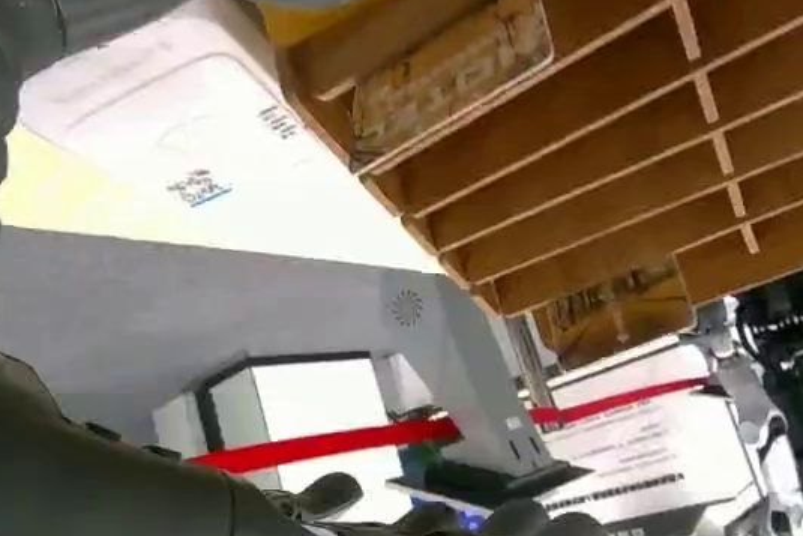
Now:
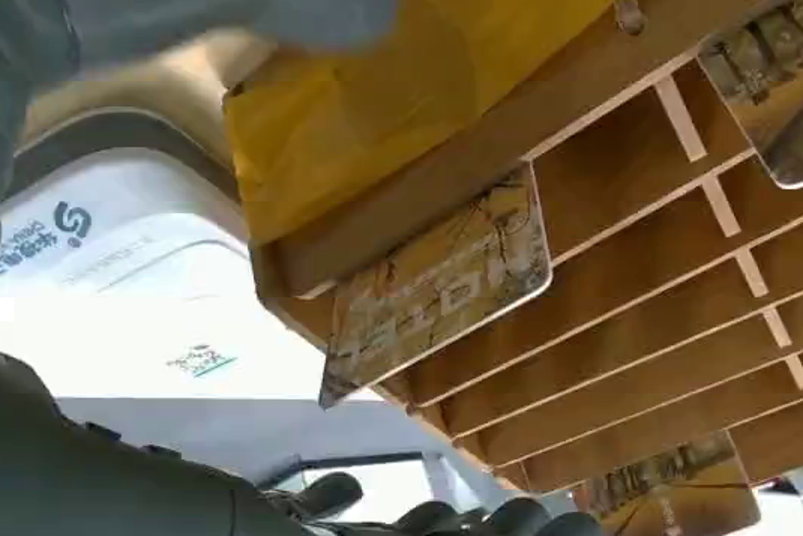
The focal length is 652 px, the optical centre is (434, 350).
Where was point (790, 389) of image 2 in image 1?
[728, 217]
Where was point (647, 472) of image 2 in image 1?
[603, 292]
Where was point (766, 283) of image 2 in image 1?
[717, 108]
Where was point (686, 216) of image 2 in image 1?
[657, 36]
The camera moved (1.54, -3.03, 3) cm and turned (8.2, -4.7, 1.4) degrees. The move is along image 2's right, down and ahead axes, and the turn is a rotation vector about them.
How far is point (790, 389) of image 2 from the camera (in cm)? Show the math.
Match in image 1: (728, 217)
Lens distortion: small
Corrected for the turn = (728, 217) rotated by (-8.2, 4.7, -1.4) degrees = (786, 301)
Disparity in y = 301 − 389 = -88 px
Pixels from centre = 301 − 350 = -49 px
Depth = (focal length × move down − pixels from centre × move ahead) ÷ disparity = (652 × (-3.03) − (-49) × 3) ÷ (-88) = (-1975.56 − (-147)) ÷ (-88) = -1828.56 ÷ (-88) = 20.8 cm
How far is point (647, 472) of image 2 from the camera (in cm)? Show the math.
Match in image 1: (603, 292)
Lens distortion: small
Corrected for the turn = (603, 292) rotated by (-8.2, 4.7, -1.4) degrees = (661, 380)
Disparity in y = 380 − 472 = -92 px
Pixels from centre = 380 − 350 = 30 px
Depth = (focal length × move down − pixels from centre × move ahead) ÷ disparity = (652 × (-3.03) − 30 × 3) ÷ (-92) = (-1975.56 − 90) ÷ (-92) = -2065.56 ÷ (-92) = 22.5 cm
